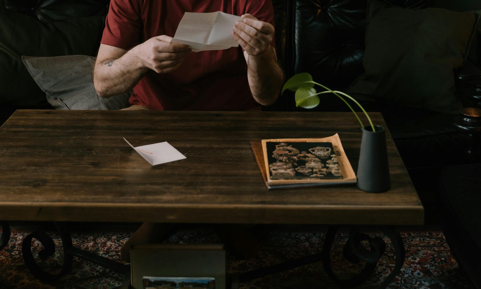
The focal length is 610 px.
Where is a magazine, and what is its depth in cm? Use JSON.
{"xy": [306, 161], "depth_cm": 156.0}
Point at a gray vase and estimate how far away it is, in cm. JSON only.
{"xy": [373, 161], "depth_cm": 144.5}
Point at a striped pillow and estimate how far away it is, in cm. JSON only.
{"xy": [71, 83], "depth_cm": 251.0}
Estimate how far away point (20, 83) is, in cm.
259.9
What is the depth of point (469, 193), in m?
1.826
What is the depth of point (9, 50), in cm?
260.3
